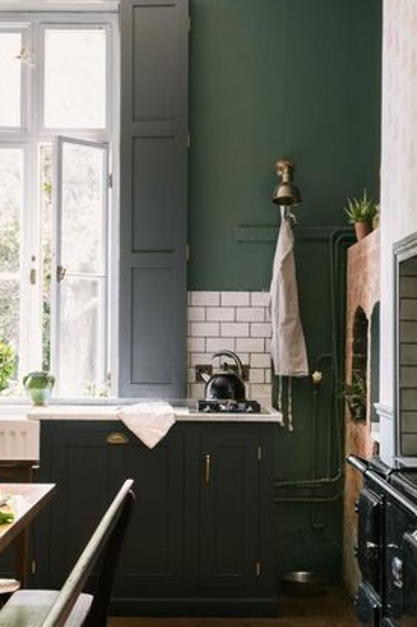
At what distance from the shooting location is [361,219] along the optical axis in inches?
261

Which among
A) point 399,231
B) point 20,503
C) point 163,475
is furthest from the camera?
point 163,475

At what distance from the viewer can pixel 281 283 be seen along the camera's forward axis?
7.00 meters

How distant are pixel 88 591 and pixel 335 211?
2.78 meters

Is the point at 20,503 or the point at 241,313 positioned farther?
the point at 241,313

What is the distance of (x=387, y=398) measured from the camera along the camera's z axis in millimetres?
5152

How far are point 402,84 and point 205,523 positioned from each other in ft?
8.89

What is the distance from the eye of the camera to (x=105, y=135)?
24.2 ft

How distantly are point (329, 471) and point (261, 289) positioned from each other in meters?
1.21

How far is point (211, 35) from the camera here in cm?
728

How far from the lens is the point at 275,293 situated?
23.0 feet

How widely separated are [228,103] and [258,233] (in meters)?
0.84

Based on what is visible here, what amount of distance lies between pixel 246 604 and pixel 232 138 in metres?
2.86

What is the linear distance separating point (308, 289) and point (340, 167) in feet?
2.59

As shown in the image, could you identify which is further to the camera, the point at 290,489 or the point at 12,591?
the point at 290,489

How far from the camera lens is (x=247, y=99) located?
7.27 meters

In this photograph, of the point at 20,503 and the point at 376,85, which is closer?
the point at 20,503

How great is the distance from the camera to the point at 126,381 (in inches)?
278

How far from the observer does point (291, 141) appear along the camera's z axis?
23.8 ft

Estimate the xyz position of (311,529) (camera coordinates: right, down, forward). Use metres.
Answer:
(0.64, 1.34, 7.18)

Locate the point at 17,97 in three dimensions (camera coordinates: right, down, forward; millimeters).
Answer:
(-1241, -1398, 7471)

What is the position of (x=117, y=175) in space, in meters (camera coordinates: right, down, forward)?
(-0.57, -0.86, 7.22)

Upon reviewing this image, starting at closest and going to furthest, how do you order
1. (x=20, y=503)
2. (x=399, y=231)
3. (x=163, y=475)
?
(x=20, y=503) < (x=399, y=231) < (x=163, y=475)
